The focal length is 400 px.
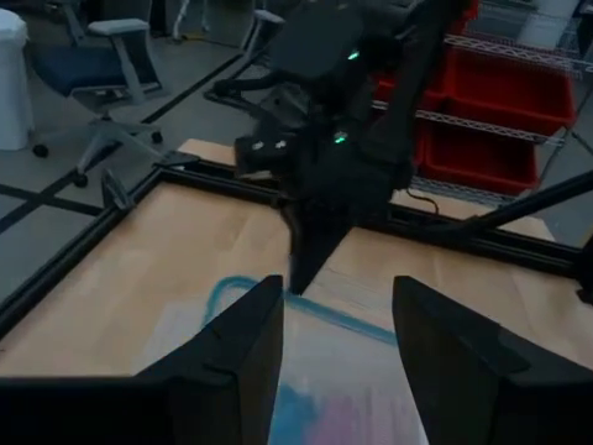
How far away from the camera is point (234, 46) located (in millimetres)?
4262

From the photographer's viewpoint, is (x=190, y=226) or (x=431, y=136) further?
(x=431, y=136)

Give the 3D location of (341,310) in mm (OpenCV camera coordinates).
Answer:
(58, 113, 511)

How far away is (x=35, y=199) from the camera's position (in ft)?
6.05

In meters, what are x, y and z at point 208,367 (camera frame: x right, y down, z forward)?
(-0.014, 0.022, 0.061)

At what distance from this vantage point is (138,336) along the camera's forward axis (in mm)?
431

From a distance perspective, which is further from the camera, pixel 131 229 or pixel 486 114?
pixel 486 114

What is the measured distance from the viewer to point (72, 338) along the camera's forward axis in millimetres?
418

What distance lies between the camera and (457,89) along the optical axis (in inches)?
76.35

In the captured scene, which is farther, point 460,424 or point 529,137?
point 529,137

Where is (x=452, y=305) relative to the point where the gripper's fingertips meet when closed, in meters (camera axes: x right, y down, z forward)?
(0.022, -0.002, -0.023)

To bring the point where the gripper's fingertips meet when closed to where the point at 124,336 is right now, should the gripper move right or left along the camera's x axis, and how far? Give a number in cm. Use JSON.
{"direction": "left", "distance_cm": 19.7}

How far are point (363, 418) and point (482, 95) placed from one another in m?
1.93

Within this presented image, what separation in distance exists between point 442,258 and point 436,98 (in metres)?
1.43

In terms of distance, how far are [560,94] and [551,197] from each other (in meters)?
1.61

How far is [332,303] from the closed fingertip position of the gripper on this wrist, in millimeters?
420

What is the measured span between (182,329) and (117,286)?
0.11 metres

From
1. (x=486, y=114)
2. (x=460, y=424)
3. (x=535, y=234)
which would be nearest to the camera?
(x=460, y=424)

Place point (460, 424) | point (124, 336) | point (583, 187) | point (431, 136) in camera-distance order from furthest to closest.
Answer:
point (431, 136)
point (583, 187)
point (124, 336)
point (460, 424)

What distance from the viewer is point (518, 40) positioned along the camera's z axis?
191.3 centimetres

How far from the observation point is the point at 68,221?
69.05 inches

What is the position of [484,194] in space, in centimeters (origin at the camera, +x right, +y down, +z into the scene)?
(94.6, -13.9, 198.7)

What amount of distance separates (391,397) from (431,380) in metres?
0.38

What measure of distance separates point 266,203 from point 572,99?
1796mm

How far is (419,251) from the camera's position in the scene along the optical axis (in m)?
0.64

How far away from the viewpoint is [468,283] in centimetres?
59.5

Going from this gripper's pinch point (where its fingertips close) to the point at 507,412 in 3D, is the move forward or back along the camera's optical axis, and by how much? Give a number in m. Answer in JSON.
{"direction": "back", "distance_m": 0.052}
